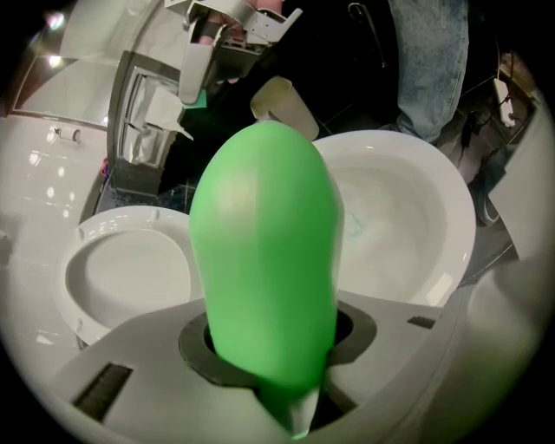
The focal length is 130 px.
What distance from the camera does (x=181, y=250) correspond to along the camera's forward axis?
24.0 centimetres

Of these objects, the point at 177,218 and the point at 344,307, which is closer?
the point at 344,307

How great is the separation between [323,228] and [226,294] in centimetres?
5.1

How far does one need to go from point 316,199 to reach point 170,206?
2.303 ft

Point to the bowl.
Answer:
(434,252)

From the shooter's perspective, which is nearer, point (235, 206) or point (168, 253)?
point (235, 206)

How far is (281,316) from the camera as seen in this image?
47 mm

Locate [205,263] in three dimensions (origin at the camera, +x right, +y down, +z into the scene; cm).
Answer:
(-3.3, 2.0, 5.5)

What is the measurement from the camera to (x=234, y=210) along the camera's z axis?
0.051 metres

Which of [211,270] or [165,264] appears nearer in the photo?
[211,270]

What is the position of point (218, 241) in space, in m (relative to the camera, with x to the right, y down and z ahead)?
(-0.024, 0.009, 0.052)

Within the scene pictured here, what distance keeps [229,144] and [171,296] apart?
1.178ft

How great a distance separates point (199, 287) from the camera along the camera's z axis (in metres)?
0.233

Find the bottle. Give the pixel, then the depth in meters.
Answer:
(265, 285), 0.048 meters

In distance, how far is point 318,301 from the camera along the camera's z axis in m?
0.053

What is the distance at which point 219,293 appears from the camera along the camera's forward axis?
0.170 ft

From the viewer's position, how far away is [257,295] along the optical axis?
4.7cm

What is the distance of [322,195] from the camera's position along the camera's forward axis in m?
0.056
